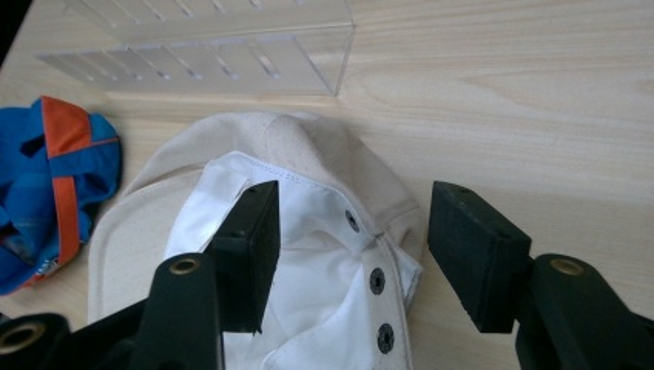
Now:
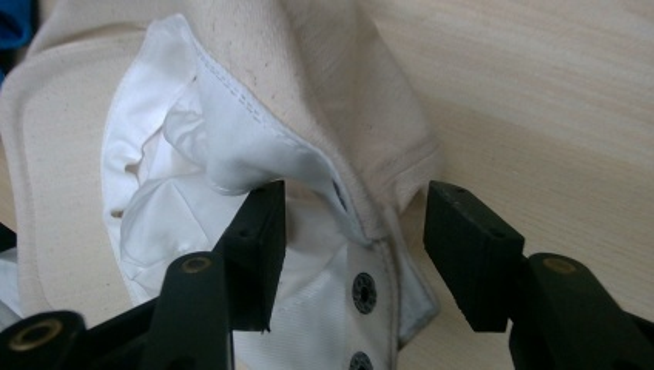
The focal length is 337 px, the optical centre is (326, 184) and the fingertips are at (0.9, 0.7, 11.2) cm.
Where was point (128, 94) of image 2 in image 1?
[187, 215]
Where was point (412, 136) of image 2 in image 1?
[397, 198]
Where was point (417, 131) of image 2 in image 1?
[400, 196]
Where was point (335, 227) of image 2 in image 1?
[351, 261]
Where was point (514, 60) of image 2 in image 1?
[458, 144]
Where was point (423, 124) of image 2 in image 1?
[403, 191]
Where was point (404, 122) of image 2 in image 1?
[390, 191]
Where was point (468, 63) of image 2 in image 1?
[427, 152]
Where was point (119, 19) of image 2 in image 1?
[188, 163]
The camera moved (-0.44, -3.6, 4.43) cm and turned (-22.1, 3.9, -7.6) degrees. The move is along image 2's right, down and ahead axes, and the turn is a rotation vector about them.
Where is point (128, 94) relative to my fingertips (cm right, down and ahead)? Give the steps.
Match in image 1: (187, 215)
Lens distortion: small
With the camera's turn undone = (187, 215) rotated by (22.1, -3.9, 7.6) degrees = (157, 59)
Parallax in y = 59 − 94 = -35 px
Pixels from centre = 59 − 184 = -125 px
Depth = (focal length × move down − pixels from centre × move ahead) ÷ parallax = (337 × (-3.6) − (-125) × 4.43) ÷ (-35) = (-1213.2 − (-553.75)) ÷ (-35) = -659.45 ÷ (-35) = 18.8 cm
Right of the camera ≈ -11.2 cm
Down from the camera ≈ -5.1 cm
From the fingertips = (right, down, depth) − fingertips = (-11.2, -5.1, 18.8) − (0.9, 0.7, 11.2) = (-12.1, -5.8, 7.6) cm
Between the fingers? no
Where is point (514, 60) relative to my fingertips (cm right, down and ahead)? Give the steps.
Match in image 1: (458, 144)
Lens distortion: small
With the camera's turn undone = (458, 144) rotated by (22.1, -3.9, 7.6) degrees = (460, 21)
Parallax in x = 460 − 514 = -54 px
Pixels from centre = 460 − 326 = 134 px
Depth = (focal length × move right − pixels from centre × move ahead) ÷ parallax = (337 × (-0.44) − 134 × 4.43) ÷ (-54) = (-148.28 − 593.62) ÷ (-54) = -741.9 ÷ (-54) = 13.7 cm
Right of the camera = (x − centre x) × depth ÷ focal length = (514 − 326) × 13.7 ÷ 337 = 7.6 cm
Down from the camera = (y − centre y) × depth ÷ focal length = (60 − 184) × 13.7 ÷ 337 = -5.0 cm
From the fingertips = (right, down, depth) − fingertips = (7.6, -5.0, 13.7) − (0.9, 0.7, 11.2) = (6.7, -5.7, 2.5) cm
Between the fingers? no
